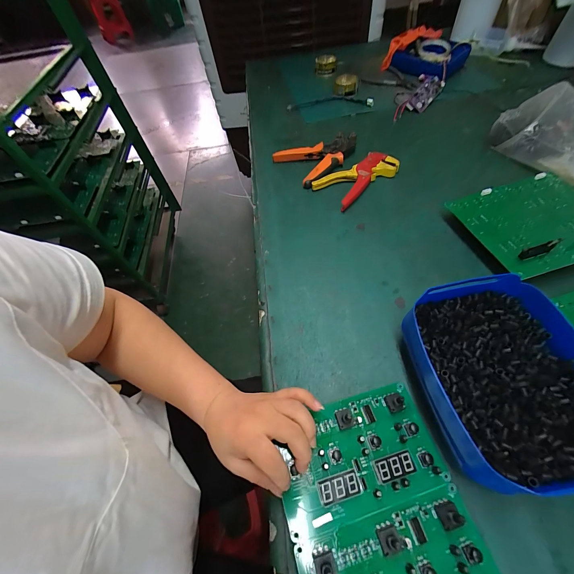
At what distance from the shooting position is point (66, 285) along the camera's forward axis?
0.230 m

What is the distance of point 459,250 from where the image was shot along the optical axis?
438 mm

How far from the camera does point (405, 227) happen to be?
0.478m

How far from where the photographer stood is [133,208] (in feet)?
3.467

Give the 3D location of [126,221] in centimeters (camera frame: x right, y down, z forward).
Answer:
(-61.1, -24.8, 103.2)

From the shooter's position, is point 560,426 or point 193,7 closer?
point 560,426

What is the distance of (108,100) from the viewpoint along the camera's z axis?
3.307 feet

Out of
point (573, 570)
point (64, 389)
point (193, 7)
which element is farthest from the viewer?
point (193, 7)

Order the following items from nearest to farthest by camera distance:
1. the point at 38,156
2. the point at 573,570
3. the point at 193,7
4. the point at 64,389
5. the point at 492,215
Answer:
the point at 64,389 < the point at 573,570 < the point at 492,215 < the point at 38,156 < the point at 193,7

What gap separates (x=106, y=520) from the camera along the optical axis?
163 millimetres

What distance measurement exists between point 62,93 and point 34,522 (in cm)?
135.6

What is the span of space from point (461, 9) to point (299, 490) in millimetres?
1324

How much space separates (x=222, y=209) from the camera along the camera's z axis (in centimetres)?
176.5

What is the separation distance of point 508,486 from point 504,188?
0.443 metres

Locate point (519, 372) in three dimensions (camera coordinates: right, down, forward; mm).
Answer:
(240, 89, 281)

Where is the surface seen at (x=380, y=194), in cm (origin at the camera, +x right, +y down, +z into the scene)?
(18.0, -18.0, 52.6)

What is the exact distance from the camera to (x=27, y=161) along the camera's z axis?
648 millimetres

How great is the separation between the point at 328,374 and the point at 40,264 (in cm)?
30.8

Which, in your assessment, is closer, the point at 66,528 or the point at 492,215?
the point at 66,528

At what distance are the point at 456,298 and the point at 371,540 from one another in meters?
0.268

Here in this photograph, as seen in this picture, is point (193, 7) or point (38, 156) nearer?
point (38, 156)

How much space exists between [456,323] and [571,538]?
0.685ft

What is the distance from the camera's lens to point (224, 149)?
1890 millimetres
